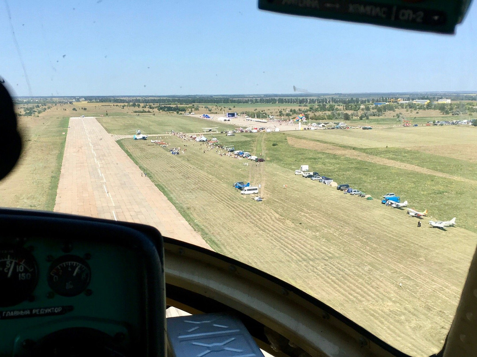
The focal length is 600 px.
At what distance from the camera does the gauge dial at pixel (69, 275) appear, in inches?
31.0 inches, roughly.

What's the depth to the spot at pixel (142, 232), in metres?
The spot at pixel (142, 232) sits about 0.787 metres away.

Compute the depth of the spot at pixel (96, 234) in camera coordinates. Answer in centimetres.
About 77.5 centimetres from the camera.

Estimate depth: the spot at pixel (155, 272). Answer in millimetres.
The camera is 781 millimetres from the spot at pixel (155, 272).

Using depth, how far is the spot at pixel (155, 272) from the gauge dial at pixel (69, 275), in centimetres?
About 11.5 centimetres, straight-line.

